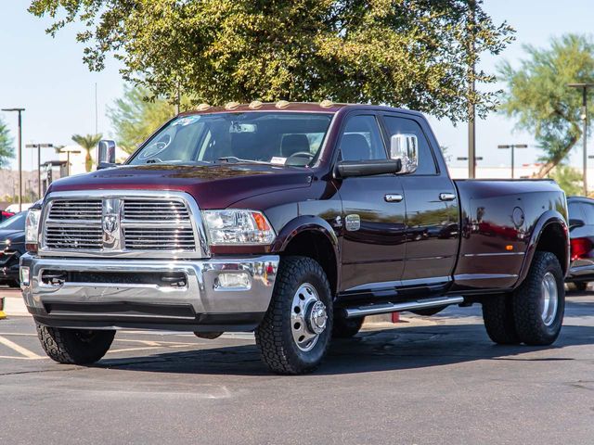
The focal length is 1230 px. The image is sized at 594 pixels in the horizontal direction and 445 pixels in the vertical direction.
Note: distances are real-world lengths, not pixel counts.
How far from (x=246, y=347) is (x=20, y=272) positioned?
9.40 ft

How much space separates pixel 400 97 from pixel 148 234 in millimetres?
7972

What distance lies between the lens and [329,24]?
53.7 feet

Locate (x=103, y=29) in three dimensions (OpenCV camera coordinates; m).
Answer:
(-2.77, -2.77, 17.62)

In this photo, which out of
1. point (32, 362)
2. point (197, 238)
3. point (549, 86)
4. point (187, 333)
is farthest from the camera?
point (549, 86)

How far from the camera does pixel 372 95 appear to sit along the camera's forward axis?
16062 millimetres

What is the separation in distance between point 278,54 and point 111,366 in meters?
6.68

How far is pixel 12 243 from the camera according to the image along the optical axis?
24.1m

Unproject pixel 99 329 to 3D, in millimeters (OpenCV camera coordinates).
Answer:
(-1475, 802, 9219)

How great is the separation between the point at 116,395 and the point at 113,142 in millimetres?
3287

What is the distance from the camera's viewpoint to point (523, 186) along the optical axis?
12.0m

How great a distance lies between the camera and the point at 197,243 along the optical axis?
855 cm

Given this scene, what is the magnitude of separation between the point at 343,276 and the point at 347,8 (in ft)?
24.3

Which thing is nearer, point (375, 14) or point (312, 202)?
point (312, 202)

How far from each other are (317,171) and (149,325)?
1820 millimetres

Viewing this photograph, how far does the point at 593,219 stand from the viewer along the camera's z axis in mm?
22062

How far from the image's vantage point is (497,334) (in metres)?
12.1

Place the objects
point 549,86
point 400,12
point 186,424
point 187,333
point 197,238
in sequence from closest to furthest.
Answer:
point 186,424 → point 197,238 → point 187,333 → point 400,12 → point 549,86

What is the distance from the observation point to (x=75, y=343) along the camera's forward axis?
993 centimetres

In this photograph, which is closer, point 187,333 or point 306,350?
point 306,350

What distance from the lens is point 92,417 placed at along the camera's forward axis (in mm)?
7152

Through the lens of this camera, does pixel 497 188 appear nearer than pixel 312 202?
No

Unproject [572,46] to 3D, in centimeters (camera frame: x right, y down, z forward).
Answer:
(1372, -877, 6144)
